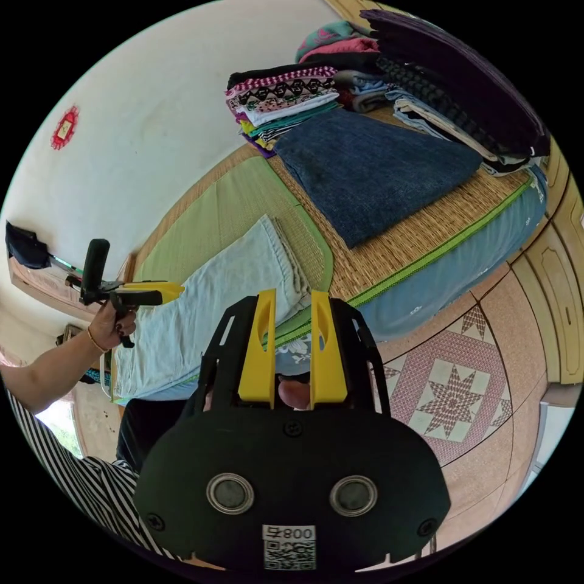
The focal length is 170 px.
Which one is deeper in the image, the surface at (233, 254) or the surface at (227, 164)?
I think the surface at (227, 164).
Camera distance of the surface at (224, 212)?
That's 51.2 cm.
Along the viewing direction, how far away is the surface at (159, 354)?
About 42.8 cm.
Guess how far the surface at (390, 263) is from the lens.
It's about 24.2 cm away.
Along the viewing direction, how far away is the surface at (159, 320)?
47.9 cm from the camera.
Guess how far the surface at (192, 171) is from the lens.
It's about 73.3 cm away.
Estimate how far the surface at (192, 171) lies from the surface at (159, 320) in the physical scene.
roughly 87.1 cm
So how far is the surface at (227, 164) from the surface at (390, 263)?
It comes to 92.3 cm.
